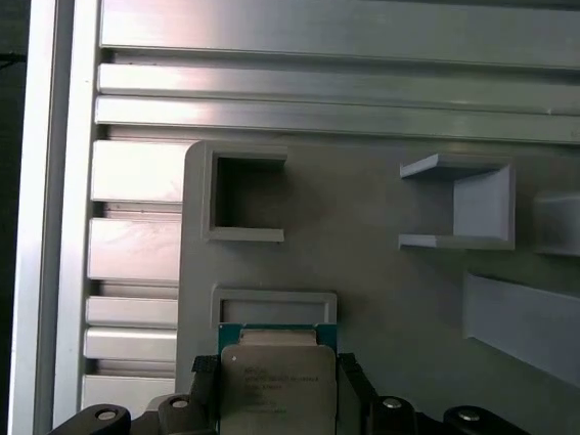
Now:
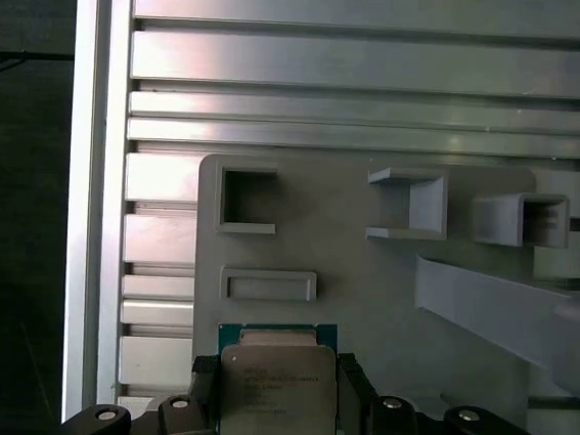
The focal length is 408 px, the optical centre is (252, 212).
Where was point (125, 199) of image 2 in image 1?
[91, 198]
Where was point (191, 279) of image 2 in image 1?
[175, 302]
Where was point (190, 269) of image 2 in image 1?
[173, 288]
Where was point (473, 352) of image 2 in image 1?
[538, 396]
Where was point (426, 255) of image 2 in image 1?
[475, 270]
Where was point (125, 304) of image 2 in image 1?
[90, 333]
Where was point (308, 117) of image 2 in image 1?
[323, 95]
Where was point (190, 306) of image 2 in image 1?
[173, 336]
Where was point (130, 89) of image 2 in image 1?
[99, 61]
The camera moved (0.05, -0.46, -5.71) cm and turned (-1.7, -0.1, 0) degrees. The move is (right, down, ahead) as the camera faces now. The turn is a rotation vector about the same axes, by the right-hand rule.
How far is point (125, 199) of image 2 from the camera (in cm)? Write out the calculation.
Same point in image 1: (91, 198)
Lens distortion: small
Corrected for the turn = (91, 198) rotated by (1.7, 0.1, 0) degrees = (92, 186)
Parallax in x = 92 - 125 = -33 px
Pixels from centre = 92 - 252 = -160 px
Depth = (focal length * move right - pixels from centre * move ahead) / parallax = (408 * 0.05 - (-160) * (-5.71)) / (-33) = (20.4 - 913.6) / (-33) = -893.2 / (-33) = 27.1 cm
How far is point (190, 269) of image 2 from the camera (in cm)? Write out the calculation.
Same point in image 1: (173, 288)
Lens distortion: small
Corrected for the turn = (173, 288) rotated by (1.7, 0.1, 0) degrees = (174, 276)
Parallax in x = 174 - 190 = -16 px
Pixels from centre = 174 - 252 = -78 px
Depth = (focal length * move right - pixels from centre * move ahead) / parallax = (408 * 0.05 - (-78) * (-5.71)) / (-16) = (20.4 - 445.38) / (-16) = -424.98 / (-16) = 26.6 cm
